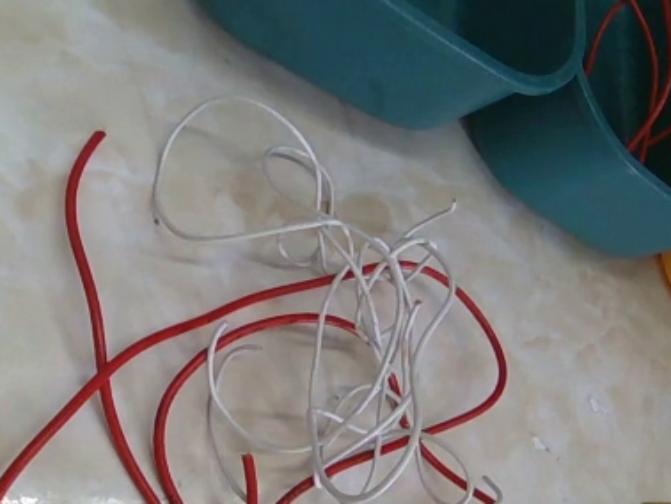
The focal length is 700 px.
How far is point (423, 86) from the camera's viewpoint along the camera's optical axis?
25.8 centimetres

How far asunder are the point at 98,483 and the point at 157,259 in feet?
0.229

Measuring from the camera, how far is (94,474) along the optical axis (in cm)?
18.5

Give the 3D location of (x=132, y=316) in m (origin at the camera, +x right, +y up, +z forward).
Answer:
(-0.062, -0.020, 0.206)

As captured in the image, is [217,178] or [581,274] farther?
[581,274]

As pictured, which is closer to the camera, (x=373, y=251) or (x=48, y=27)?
(x=48, y=27)

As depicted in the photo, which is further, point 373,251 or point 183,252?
point 373,251

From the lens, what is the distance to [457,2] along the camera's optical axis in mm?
349

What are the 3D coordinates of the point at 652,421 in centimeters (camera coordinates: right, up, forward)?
(16.5, -8.9, 37.6)

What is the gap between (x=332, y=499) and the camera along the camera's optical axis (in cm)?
23.4

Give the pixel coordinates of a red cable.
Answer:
(158,433)

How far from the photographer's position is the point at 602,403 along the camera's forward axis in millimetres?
351

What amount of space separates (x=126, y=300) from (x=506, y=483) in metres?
0.177

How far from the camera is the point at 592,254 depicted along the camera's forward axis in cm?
38.3

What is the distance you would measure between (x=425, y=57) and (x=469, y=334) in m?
0.121

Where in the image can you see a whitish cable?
[336,362]

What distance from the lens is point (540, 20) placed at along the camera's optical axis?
0.302m

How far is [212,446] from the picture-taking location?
211mm

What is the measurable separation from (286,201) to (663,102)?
0.282 metres
